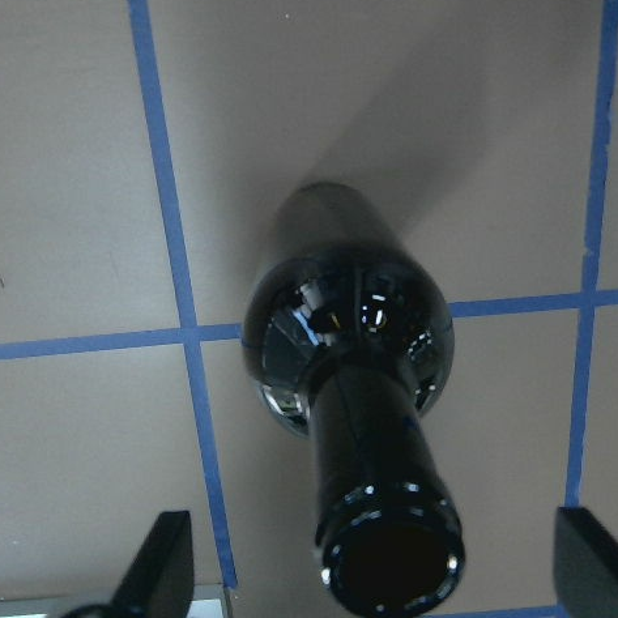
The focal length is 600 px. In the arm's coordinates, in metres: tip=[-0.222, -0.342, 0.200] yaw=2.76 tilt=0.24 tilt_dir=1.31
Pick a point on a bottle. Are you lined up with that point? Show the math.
Bottle: pixel (349, 323)
Spot straight below the gripper: (332, 285)
Gap right in the image ~ -0.003 m
Gap up in the image ~ 0.043 m, ignoring height (the point only appears below the landing spot because of the viewpoint)
Image right, in the arm's axes = (cos(yaw), sin(yaw)) = (cos(2.76), sin(2.76)) = (-0.928, 0.372)
Image up, in the arm's axes = (-sin(yaw), cos(yaw)) = (-0.372, -0.928)
Move = gap right * image right + gap up * image up = -0.003 * (-0.928, 0.372) + 0.043 * (-0.372, -0.928) = (-0.013, -0.041) m
Target = tip + move = (-0.222, -0.342) + (-0.013, -0.041) = (-0.235, -0.383) m
Length of the move = sqrt((-0.013)**2 + (-0.041)**2) = 0.043 m
Lined up (within 0.02 m)? 0.043 >= 0.02, so no
